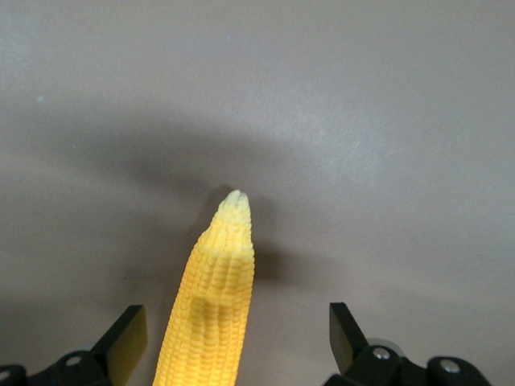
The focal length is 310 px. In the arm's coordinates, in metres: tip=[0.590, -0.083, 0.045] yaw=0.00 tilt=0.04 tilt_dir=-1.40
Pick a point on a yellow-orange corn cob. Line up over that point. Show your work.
Yellow-orange corn cob: at (203, 343)
Spot straight below the gripper: (239, 301)
Error right in the picture ≈ -0.020 m
Error up in the picture ≈ -0.022 m
Picture right, in the arm's axes = (cos(yaw), sin(yaw)) = (cos(0.00), sin(0.00)) = (1.000, 0.000)
Picture up, in the arm's axes = (-sin(yaw), cos(yaw)) = (0.000, 1.000)
Move = error right × picture right + error up × picture up = -0.020 × (1.000, 0.000) + (-0.022) × (0.000, 1.000) = (-0.020, -0.022) m
New position = tip + move = (0.590, -0.083) + (-0.020, -0.022) = (0.570, -0.105) m
Distance to move = √((-0.020)² + (-0.022)²) = 0.030 m
Already lined up (within 0.02 m)? 0.030 ≥ 0.02, so no
